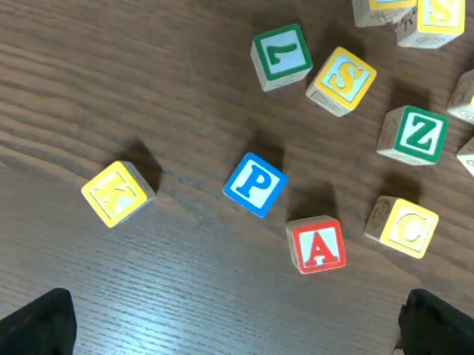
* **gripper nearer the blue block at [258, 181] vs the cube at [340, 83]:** blue block
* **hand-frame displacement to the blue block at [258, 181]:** right 15 mm; down 42 mm; forward 147 mm
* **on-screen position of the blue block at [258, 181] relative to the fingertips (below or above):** above
